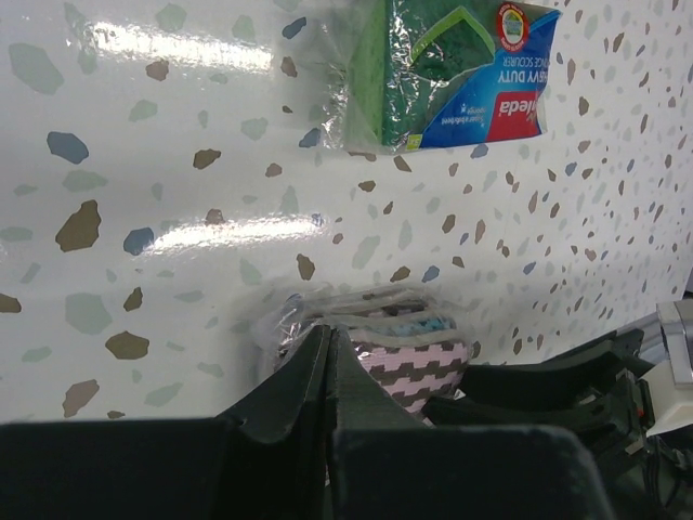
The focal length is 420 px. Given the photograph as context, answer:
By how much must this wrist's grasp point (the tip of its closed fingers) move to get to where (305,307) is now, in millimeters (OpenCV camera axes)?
(-22, 3, 122)

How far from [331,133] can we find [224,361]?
151mm

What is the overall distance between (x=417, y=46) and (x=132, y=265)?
0.174m

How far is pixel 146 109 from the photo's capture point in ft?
0.639

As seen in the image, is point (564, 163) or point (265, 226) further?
point (564, 163)

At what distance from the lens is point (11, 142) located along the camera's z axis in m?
0.172

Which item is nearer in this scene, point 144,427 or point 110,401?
point 144,427

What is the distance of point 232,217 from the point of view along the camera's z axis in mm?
232

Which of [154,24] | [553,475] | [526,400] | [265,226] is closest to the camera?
[553,475]

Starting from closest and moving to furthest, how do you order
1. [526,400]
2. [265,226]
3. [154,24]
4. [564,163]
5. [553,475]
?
[553,475], [154,24], [265,226], [526,400], [564,163]

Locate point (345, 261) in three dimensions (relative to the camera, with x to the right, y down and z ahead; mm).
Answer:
(-5, -1, 285)

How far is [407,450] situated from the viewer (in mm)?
32

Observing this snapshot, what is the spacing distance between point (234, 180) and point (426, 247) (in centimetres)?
15.7

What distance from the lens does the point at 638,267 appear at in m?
0.558

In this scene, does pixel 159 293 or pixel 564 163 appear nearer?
pixel 159 293

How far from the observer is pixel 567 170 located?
1.315 feet

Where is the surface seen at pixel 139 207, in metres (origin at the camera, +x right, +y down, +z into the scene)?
(-0.105, -0.027, 0.205)

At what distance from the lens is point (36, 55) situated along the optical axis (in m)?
0.168

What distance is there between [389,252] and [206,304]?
131 millimetres

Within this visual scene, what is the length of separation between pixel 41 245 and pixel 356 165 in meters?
0.172

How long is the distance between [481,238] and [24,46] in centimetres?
31.3

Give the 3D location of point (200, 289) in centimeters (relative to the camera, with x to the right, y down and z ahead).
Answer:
(-8.5, 1.5, 23.5)

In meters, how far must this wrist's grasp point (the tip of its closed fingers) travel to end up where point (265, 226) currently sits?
0.116

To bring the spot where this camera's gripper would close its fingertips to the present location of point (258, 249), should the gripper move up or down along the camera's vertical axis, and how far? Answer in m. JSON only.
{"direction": "up", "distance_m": 0.032}

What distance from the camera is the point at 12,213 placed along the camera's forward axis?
0.178 metres

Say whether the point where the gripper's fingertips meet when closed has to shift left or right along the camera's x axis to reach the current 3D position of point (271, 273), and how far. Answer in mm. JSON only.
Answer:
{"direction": "left", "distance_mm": 42}

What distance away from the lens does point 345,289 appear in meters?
0.292
